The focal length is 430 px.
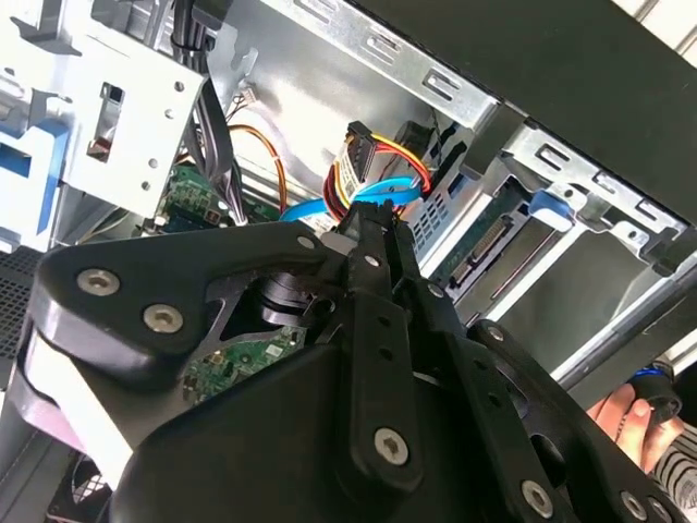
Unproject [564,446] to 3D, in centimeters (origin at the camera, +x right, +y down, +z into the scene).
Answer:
(4.8, 4.1, 9.4)

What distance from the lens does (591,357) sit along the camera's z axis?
0.198 meters

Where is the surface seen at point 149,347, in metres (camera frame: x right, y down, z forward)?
(-0.029, 0.013, 0.064)

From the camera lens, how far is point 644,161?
0.467 ft

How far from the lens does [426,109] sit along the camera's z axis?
30.4 centimetres

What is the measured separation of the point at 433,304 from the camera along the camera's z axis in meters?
0.120

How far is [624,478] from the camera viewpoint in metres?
0.084

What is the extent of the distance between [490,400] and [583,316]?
0.178 m

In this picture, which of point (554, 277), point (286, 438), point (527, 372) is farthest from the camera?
point (554, 277)

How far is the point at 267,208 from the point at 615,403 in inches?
14.34

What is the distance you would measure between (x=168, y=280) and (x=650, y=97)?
5.80 inches

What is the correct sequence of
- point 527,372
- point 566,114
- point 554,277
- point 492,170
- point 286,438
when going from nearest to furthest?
point 286,438
point 527,372
point 566,114
point 492,170
point 554,277

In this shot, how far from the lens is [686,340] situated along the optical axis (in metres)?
0.427

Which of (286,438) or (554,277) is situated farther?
(554,277)

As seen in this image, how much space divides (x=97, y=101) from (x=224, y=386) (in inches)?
13.53

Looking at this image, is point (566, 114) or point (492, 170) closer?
point (566, 114)

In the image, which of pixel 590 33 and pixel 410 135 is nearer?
pixel 590 33

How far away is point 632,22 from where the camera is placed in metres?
0.121

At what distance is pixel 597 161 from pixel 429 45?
7.2cm

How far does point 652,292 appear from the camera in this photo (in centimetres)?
18.0

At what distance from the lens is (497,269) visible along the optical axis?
0.629 ft

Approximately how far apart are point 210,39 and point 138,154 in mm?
52

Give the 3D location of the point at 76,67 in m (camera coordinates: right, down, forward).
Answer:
(-0.088, -0.063, 0.139)
